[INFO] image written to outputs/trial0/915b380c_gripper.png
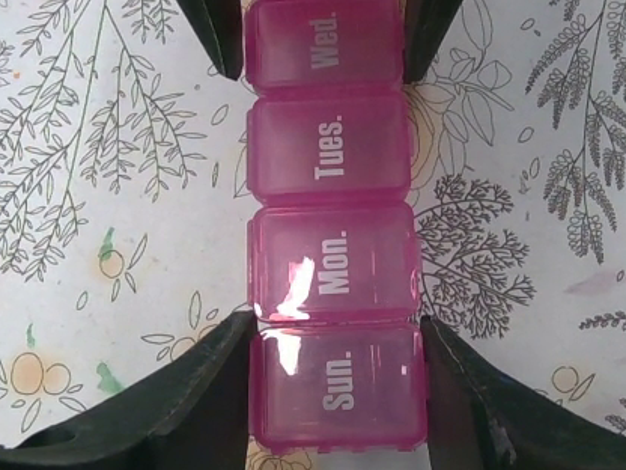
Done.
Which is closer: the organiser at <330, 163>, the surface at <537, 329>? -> The organiser at <330, 163>.
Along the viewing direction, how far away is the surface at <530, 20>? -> 177 millimeters.
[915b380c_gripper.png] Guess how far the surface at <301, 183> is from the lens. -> 139 millimeters.
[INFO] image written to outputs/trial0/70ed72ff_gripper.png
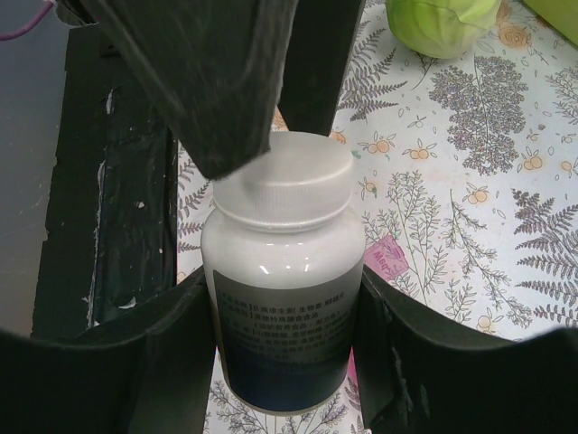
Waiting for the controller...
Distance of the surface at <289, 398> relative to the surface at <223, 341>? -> 29 millimeters.
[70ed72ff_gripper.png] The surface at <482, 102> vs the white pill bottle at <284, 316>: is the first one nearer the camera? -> No.
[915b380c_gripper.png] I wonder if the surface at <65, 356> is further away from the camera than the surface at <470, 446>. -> Yes.
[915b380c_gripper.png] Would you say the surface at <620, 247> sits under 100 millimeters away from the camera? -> No.
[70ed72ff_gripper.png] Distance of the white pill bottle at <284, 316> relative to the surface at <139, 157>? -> 311 millimeters.
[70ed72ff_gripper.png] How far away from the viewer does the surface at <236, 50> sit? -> 54 millimeters.
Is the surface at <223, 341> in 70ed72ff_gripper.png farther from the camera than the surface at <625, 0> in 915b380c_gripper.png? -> No.
